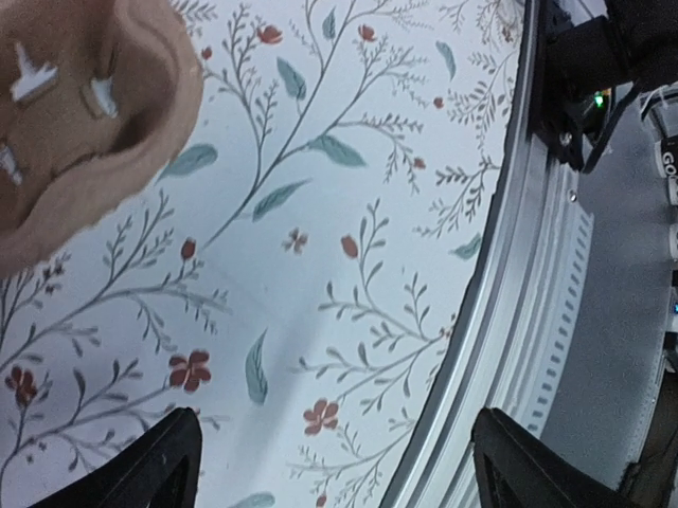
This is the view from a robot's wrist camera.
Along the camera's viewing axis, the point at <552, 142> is 24 centimeters out.
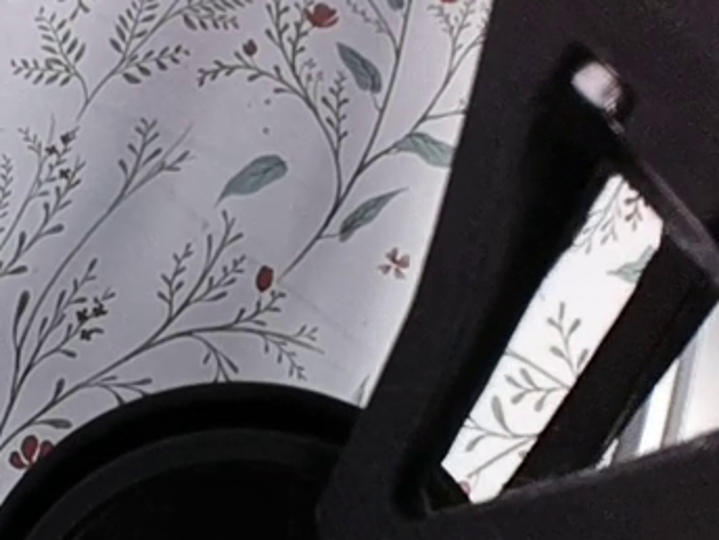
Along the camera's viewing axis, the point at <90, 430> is 9 centimeters out.
